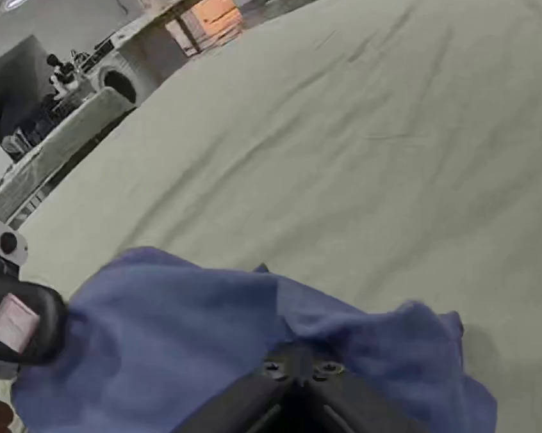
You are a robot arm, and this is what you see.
In terms of distance to the camera, between pixel (20, 293) and pixel (86, 123) the larger belongs to pixel (86, 123).
The distance separating pixel (19, 203) and pixel (20, 293) is roughly 1.8m.
The depth at pixel (19, 203) is 1.5m.
The camera sees pixel (72, 123) at a depth of 1.8m.
The distance from the camera to pixel (255, 148) comes out to 0.4m.
The photo places pixel (294, 65) at a depth of 0.5m.
Pixel (86, 123) and pixel (294, 65) sit about 1.7m from each other.
The depth at pixel (52, 137) is 1.7m.
